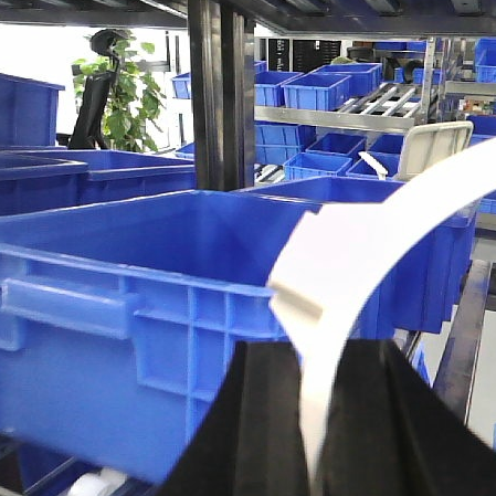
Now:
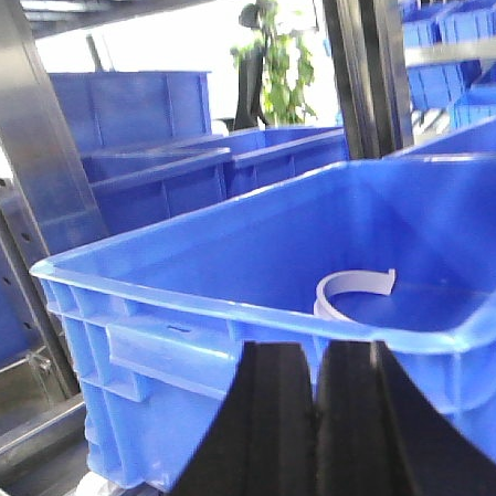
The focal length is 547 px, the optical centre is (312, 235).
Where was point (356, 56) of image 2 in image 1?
[213, 104]
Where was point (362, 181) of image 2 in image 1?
[210, 207]
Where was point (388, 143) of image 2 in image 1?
[232, 181]
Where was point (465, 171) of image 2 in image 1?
[294, 211]
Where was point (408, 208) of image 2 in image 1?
[246, 234]
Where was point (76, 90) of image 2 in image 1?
out of view
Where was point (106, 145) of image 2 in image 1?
out of view
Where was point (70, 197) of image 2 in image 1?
out of view
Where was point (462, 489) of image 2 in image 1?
on the gripper
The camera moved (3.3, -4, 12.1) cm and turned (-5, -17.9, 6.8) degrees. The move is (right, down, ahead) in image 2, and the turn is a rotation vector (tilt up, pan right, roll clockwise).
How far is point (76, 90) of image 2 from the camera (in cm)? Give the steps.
Same point in image 1: out of view, so can't triangulate
Depth by eye ≈ 110.2 cm
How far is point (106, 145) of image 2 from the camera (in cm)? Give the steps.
Same point in image 1: out of view, so can't triangulate
Depth by eye ≈ 115.7 cm
